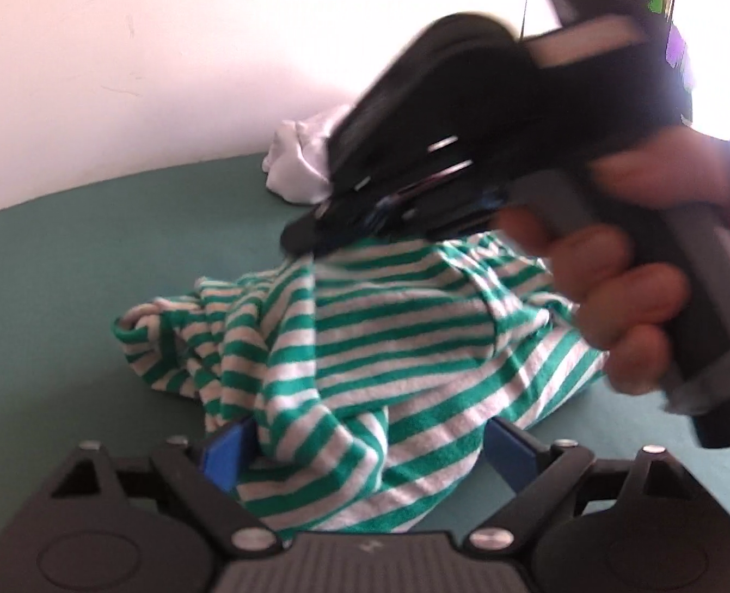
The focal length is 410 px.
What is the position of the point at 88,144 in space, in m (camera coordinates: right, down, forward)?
(-0.385, -0.218, 0.441)

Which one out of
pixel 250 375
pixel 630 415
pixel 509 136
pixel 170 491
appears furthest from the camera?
pixel 630 415

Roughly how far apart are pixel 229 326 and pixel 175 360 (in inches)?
2.17

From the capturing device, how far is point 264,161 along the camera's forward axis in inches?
21.23

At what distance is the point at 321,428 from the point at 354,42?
2.209ft

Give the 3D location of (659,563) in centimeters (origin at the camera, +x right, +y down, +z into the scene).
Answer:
(4.6, 4.0, 4.0)

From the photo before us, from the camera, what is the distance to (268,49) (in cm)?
52.9

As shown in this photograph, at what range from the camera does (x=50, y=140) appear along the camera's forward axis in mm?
399

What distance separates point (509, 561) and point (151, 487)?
8.0 centimetres

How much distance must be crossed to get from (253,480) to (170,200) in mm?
392

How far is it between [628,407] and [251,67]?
0.633 metres

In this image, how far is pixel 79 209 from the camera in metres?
0.392

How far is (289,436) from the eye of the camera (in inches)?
5.14

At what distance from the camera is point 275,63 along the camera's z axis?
551 mm

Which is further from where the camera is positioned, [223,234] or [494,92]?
[223,234]

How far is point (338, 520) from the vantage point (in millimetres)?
137

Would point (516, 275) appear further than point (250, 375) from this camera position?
Yes

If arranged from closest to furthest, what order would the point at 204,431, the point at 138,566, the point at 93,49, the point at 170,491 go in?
1. the point at 138,566
2. the point at 170,491
3. the point at 204,431
4. the point at 93,49

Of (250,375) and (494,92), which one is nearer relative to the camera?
(494,92)

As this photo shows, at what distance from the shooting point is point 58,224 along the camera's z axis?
1.172 feet

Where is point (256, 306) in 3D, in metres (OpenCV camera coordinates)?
(-0.048, 0.004, 0.178)

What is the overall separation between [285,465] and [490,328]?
130mm

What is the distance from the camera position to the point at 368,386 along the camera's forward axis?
169mm
